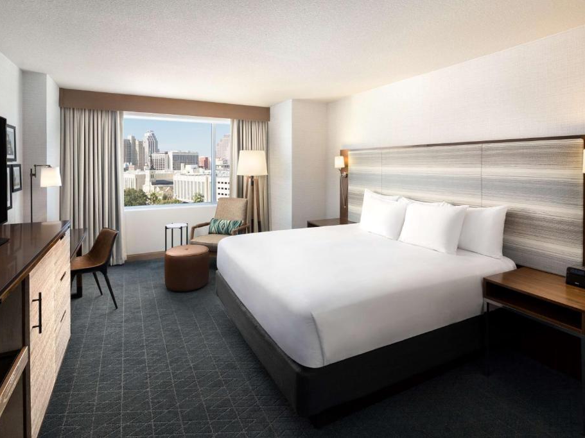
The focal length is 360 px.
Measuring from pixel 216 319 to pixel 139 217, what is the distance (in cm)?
285

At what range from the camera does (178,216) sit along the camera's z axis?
18.9 feet

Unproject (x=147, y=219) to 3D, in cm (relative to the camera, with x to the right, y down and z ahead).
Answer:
(-224, 1, 554)

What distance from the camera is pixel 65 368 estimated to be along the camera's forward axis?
2.51 m

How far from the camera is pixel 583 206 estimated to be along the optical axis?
8.23ft

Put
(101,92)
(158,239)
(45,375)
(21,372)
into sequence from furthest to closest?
(158,239), (101,92), (45,375), (21,372)

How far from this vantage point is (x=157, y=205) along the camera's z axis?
5.87m

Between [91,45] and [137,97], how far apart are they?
211 cm

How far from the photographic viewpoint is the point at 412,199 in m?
3.98

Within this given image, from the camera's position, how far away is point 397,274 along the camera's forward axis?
239 cm

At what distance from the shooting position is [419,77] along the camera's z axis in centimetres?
389

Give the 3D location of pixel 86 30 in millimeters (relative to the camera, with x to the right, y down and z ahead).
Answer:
(-1556, -1423, 2702)

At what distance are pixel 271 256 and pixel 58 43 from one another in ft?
8.23

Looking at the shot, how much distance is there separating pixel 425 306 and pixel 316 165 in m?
3.57

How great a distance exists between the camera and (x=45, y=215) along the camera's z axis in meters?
3.96

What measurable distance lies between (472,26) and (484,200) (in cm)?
143

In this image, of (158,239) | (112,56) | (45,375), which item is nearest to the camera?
(45,375)

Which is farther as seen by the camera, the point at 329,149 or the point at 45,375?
the point at 329,149

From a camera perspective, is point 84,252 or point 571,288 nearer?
point 571,288

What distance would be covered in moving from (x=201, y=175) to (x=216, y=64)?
290cm

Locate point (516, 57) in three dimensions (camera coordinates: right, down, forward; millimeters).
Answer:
(1835, -1326, 2967)

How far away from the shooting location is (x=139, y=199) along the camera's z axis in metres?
5.75

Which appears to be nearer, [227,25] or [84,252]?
[227,25]
